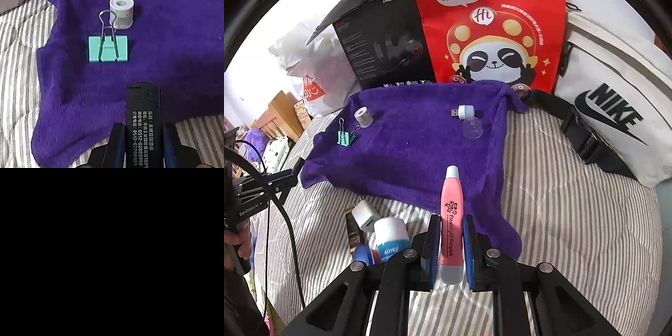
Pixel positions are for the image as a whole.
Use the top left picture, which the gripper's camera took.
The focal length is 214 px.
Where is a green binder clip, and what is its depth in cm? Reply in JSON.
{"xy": [108, 48], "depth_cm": 22.4}
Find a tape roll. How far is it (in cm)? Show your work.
Pixel: (121, 11)
Endpoints: (110, 12), (133, 12)
Size in pixels = 133 - 110 = 23 px
Physical size ≈ 2.7 cm
Depth = focal length * physical size / size in pixels = 214 * 2.7 / 23 = 25.1 cm
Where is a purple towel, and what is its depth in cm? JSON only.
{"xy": [181, 41], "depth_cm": 25.6}
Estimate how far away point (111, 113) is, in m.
0.165
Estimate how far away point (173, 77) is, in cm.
22.6
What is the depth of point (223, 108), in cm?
20.9
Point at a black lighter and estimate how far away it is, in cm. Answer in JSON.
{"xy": [144, 146], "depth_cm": 11.2}
